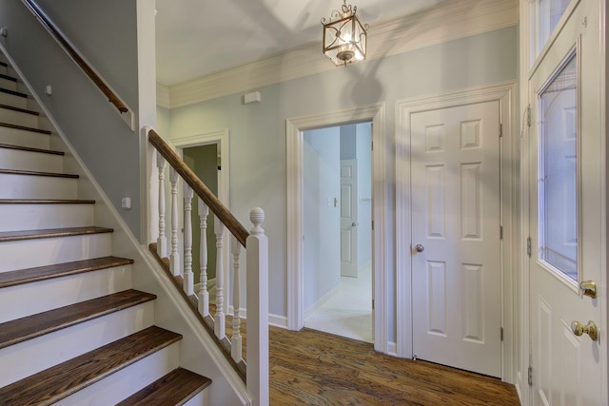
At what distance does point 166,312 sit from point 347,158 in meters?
4.01

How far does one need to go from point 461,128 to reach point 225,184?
7.78ft

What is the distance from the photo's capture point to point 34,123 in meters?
2.19

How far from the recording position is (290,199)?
9.07 ft

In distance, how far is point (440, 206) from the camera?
7.06 feet

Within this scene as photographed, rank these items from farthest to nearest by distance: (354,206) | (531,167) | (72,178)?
(354,206), (72,178), (531,167)

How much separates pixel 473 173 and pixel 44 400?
2627mm

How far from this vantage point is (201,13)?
2.17 meters

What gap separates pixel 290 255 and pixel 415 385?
1469 mm

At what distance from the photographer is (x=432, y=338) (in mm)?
2178

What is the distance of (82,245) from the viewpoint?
1.66 metres

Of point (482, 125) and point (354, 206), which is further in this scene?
point (354, 206)

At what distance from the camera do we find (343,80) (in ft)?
8.21

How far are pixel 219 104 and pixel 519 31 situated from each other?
278 centimetres

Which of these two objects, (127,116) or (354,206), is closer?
(127,116)

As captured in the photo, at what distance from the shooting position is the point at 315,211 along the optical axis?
334 centimetres

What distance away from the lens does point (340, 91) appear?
2520 mm

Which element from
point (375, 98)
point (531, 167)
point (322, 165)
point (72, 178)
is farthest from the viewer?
point (322, 165)

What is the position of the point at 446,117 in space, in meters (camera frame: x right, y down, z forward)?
(1.11, -0.67, 2.12)

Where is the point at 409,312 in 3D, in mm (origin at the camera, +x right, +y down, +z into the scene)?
(869, 905, 2244)

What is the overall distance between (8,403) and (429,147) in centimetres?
264

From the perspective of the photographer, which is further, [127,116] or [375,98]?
[375,98]

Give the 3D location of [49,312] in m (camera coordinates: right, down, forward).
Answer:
(-1.24, 0.53, 1.32)
